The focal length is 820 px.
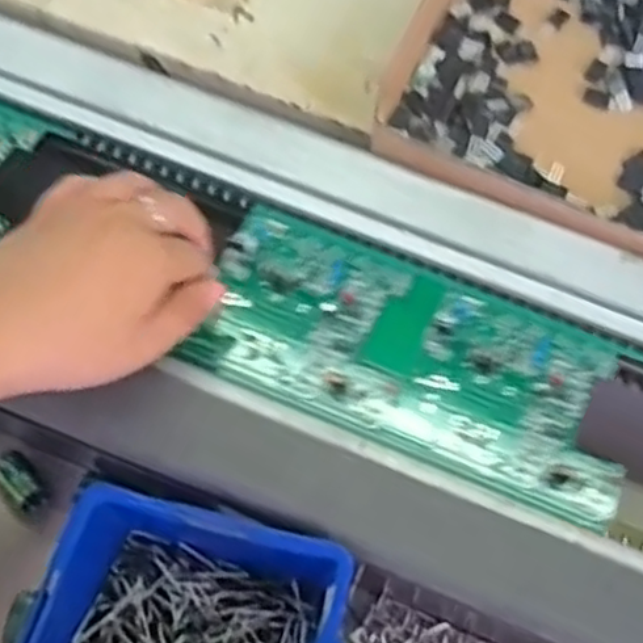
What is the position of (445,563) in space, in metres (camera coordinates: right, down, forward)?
(0.055, 0.106, 0.359)

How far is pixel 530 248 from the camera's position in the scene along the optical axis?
0.414 metres

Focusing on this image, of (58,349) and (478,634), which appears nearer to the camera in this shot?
(58,349)

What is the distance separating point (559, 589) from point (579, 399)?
90 millimetres

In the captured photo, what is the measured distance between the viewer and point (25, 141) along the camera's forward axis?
1.519ft

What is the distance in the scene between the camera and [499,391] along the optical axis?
0.392 m

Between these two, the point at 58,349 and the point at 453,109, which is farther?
the point at 453,109

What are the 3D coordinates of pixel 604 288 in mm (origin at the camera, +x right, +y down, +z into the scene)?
(145, -17, 405)

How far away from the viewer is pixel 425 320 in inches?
16.14

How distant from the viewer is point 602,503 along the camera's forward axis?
365 millimetres

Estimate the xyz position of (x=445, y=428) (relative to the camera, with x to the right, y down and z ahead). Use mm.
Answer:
(59, 50, 384)

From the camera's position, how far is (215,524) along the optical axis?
1.161ft

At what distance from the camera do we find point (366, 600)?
0.394m

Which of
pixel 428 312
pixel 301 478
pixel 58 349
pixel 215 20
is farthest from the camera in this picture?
pixel 215 20

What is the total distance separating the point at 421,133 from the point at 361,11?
0.346ft

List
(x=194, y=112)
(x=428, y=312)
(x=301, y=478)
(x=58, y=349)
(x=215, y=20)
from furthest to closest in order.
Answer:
(x=215, y=20) > (x=194, y=112) > (x=428, y=312) > (x=301, y=478) > (x=58, y=349)

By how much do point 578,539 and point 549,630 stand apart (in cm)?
4.0

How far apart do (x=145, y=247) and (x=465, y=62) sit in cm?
23.2

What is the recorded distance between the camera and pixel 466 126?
45.3 centimetres

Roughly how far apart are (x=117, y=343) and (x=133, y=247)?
0.130 feet

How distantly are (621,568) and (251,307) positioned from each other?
8.26 inches

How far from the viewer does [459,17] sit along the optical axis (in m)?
0.483

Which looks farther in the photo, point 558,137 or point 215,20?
point 215,20
